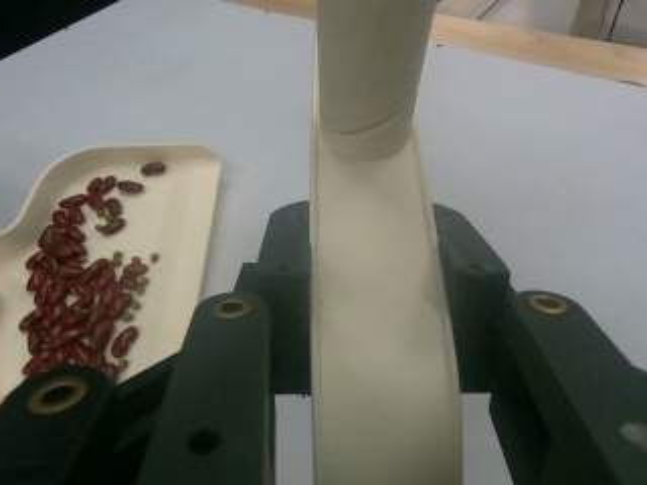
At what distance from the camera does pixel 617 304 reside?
208 millimetres

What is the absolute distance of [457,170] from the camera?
0.280m

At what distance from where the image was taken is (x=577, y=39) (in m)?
0.408

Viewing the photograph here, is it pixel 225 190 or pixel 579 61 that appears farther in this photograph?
pixel 579 61

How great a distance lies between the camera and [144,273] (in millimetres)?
249

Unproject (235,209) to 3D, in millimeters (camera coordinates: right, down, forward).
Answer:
(-56, -21, 280)

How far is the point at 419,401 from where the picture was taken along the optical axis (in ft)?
0.234

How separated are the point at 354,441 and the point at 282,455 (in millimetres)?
128

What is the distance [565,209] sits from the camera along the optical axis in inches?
9.84

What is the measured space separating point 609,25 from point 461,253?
1.613 metres

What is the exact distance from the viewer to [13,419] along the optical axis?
54 millimetres

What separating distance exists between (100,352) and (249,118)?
20.5 centimetres

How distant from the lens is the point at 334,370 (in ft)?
0.244

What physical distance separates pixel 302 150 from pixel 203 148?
0.226 ft

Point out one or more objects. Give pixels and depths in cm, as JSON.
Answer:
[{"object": "brush", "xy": [373, 251], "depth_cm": 8.6}]

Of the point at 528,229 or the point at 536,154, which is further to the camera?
the point at 536,154

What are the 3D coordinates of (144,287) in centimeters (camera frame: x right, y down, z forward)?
(-9.9, 2.5, 24.4)

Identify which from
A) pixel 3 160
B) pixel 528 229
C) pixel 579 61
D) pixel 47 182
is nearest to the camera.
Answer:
pixel 528 229
